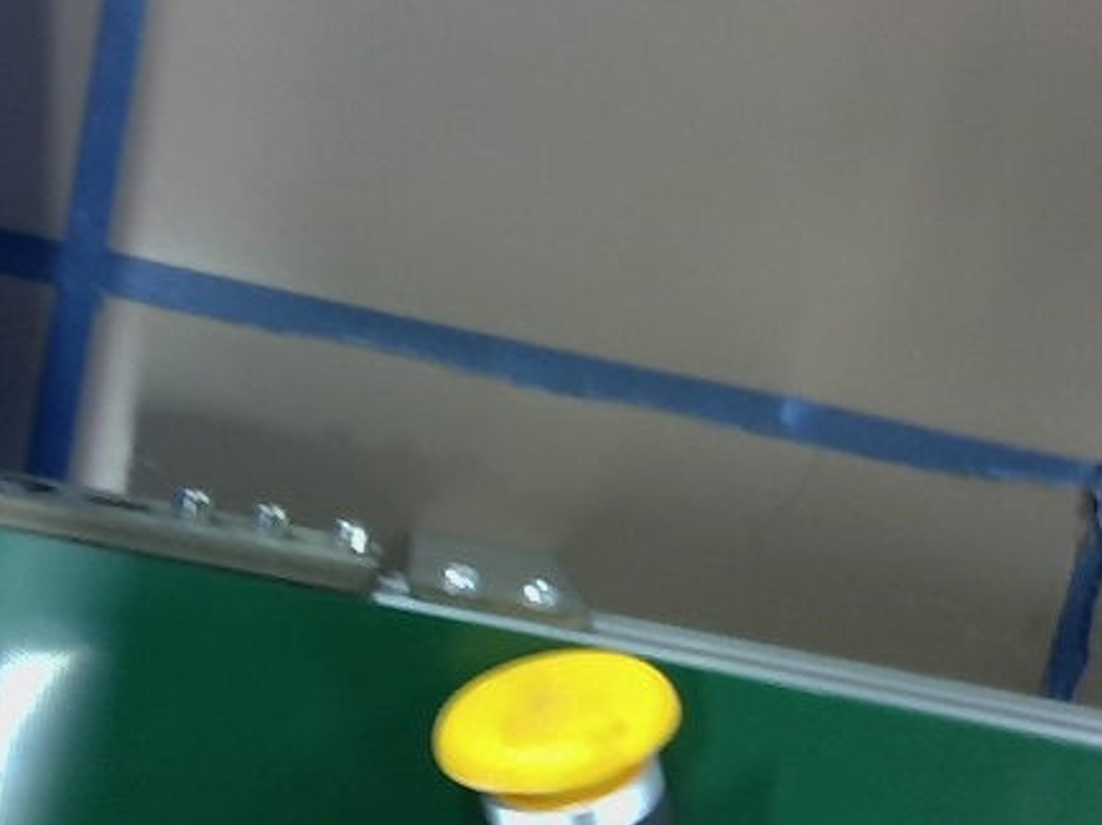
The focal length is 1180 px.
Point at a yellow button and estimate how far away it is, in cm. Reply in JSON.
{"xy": [556, 726], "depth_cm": 20.1}
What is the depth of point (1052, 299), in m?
0.27
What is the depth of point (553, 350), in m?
0.27
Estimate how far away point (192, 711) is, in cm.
20.7
